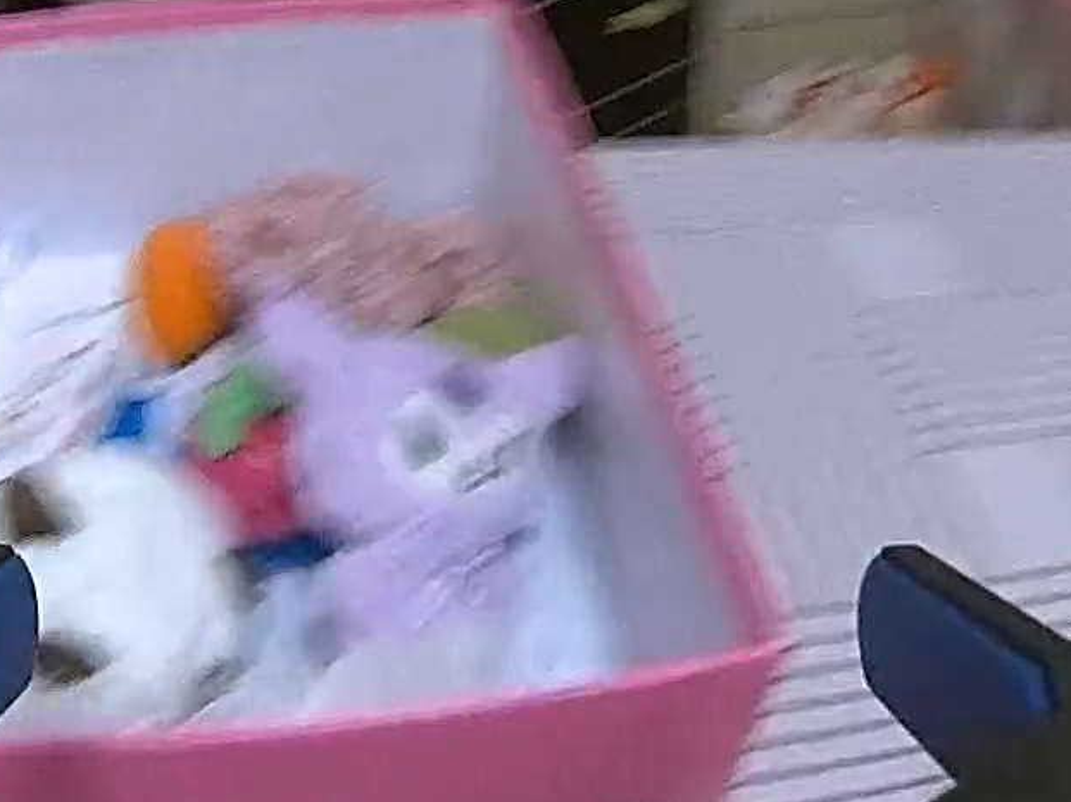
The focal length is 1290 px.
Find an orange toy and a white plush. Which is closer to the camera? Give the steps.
Orange toy: at (175, 281), depth ≈ 43.7 cm
White plush: at (145, 592), depth ≈ 29.8 cm
Comparison: 29.8 < 43.7
Closer: white plush
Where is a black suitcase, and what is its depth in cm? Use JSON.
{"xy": [645, 6], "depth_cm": 107.6}
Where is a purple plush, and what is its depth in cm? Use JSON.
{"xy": [456, 454], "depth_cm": 33.3}
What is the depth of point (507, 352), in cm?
39.1
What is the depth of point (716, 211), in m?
0.54
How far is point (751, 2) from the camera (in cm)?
137.2
